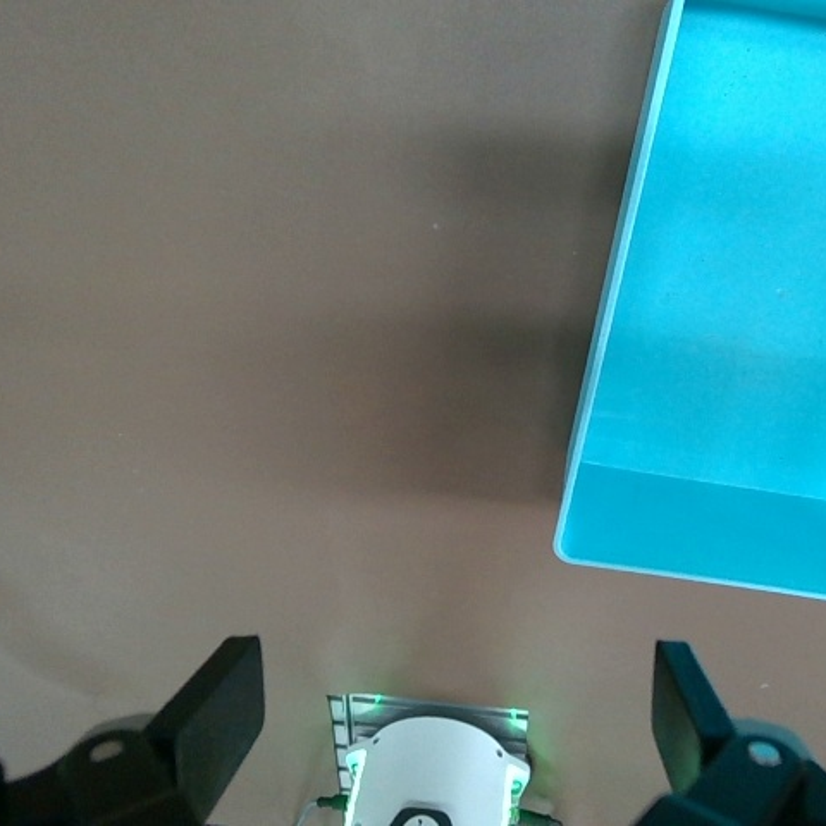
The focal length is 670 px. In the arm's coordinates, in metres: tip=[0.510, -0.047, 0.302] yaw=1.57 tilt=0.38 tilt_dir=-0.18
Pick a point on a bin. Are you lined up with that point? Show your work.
Bin: at (728, 534)
Going straight down, the gripper lands at: (517, 287)
Gap right in the picture ≈ 0.145 m
Gap up in the picture ≈ -0.154 m
Picture right, in the arm's axes = (cos(yaw), sin(yaw)) = (cos(1.57), sin(1.57)) = (0.001, 1.000)
Picture up, in the arm's axes = (-sin(yaw), cos(yaw)) = (-1.000, 0.001)
Move = gap right * picture right + gap up * picture up = 0.145 * (0.001, 1.000) + (-0.154) * (-1.000, 0.001) = (0.154, 0.145) m
New position = tip + move = (0.510, -0.047) + (0.154, 0.145) = (0.664, 0.098) m
Distance to move = sqrt(0.154^2 + 0.145^2) = 0.212 m
Lined up (within 0.02 m)? 0.212 >= 0.02, so no
